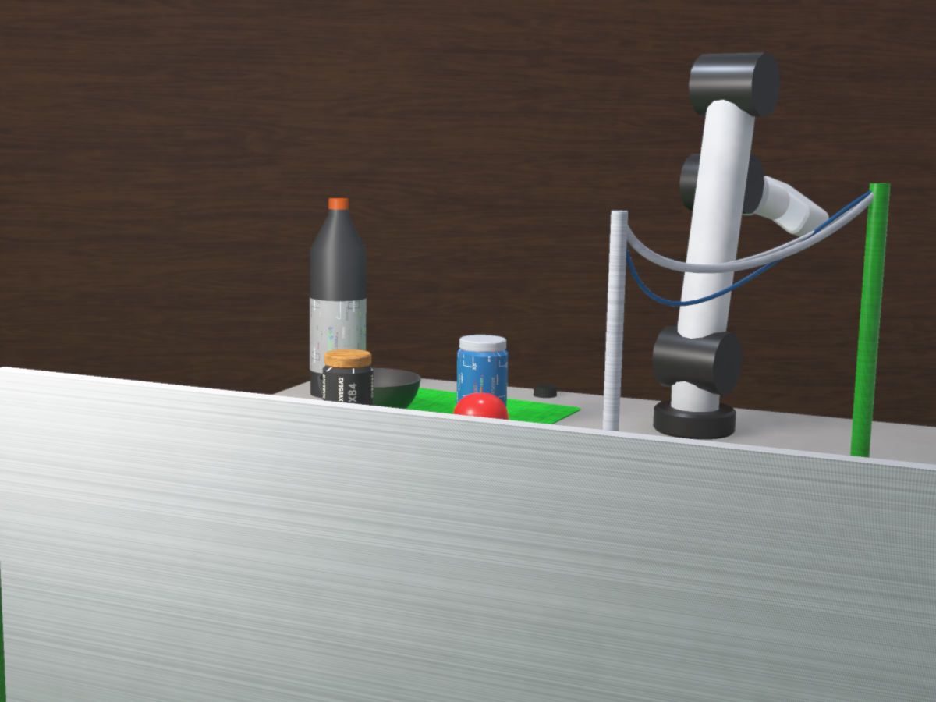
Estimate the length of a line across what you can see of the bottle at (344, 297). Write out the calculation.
Real span ≈ 8.5 cm
Edge pixels: (310, 297), (365, 297)
Span in the image = 365 - 310 = 55 px
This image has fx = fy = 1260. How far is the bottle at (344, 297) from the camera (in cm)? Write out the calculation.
Distance = focal length · real span / span in the image = 1260 · 8.5 / 55 = 194.7 cm
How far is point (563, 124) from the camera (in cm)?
437.0
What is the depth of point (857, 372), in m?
1.511
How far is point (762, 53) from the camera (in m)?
1.739
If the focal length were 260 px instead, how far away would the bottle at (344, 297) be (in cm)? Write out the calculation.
Distance = focal length · real span / span in the image = 260 · 8.5 / 55 = 40.2 cm
